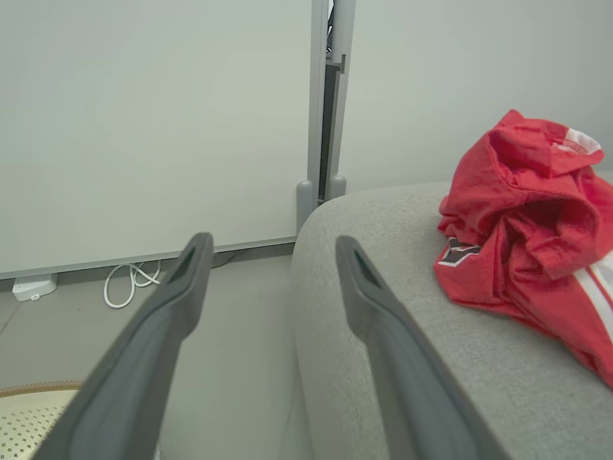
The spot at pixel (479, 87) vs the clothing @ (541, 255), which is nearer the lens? The clothing @ (541, 255).
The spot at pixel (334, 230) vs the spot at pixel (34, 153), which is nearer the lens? The spot at pixel (334, 230).
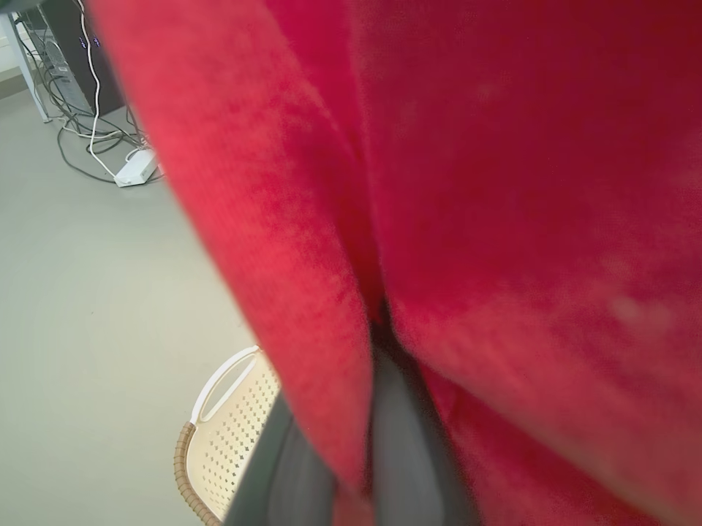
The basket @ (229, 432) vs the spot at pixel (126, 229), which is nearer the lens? The basket @ (229, 432).
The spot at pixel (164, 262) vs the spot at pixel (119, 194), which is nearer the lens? The spot at pixel (164, 262).
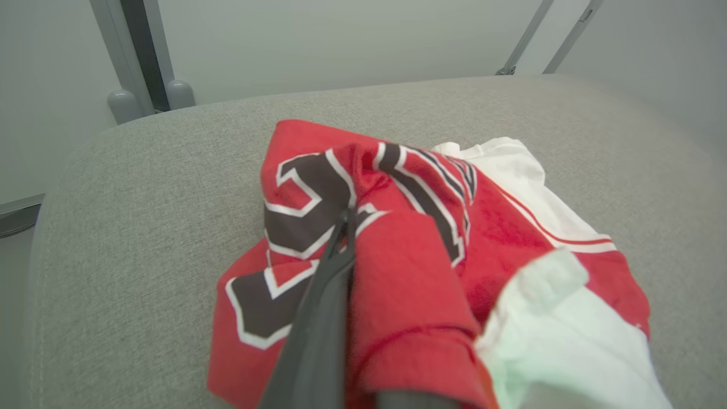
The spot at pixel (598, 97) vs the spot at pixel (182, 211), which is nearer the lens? The spot at pixel (182, 211).
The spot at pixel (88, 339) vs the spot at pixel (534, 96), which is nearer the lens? The spot at pixel (88, 339).
